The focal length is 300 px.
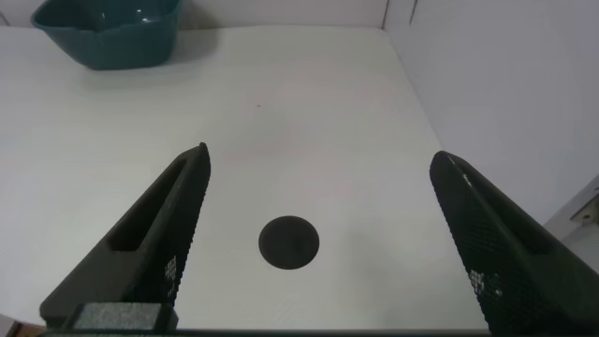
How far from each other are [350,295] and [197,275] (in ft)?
0.441

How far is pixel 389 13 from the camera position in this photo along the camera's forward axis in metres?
0.585

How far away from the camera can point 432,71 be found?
0.414m

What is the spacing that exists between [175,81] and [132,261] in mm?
457

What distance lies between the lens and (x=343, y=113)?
0.428m

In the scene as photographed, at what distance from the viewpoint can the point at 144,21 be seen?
0.572 m

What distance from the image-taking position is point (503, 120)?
279 millimetres

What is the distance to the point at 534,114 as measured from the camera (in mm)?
243

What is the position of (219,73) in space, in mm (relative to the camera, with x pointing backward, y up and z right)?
(-491, 159, -126)

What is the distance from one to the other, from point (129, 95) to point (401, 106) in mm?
401

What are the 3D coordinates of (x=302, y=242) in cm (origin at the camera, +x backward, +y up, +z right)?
(-29.1, -6.8, 0.5)

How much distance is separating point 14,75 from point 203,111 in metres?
0.332

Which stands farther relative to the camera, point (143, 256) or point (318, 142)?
point (318, 142)

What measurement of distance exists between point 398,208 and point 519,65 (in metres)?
0.168

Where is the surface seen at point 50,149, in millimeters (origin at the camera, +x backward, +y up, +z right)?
(-369, 28, -303)

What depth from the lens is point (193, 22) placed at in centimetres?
59.8

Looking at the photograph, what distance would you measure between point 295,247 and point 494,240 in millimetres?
217

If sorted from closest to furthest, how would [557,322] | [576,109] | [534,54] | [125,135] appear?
1. [557,322]
2. [576,109]
3. [534,54]
4. [125,135]

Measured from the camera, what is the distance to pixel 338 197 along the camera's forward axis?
0.329m

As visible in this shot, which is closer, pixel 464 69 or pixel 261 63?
pixel 464 69

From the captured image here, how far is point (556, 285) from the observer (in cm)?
6.9

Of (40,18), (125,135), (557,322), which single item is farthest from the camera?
(40,18)
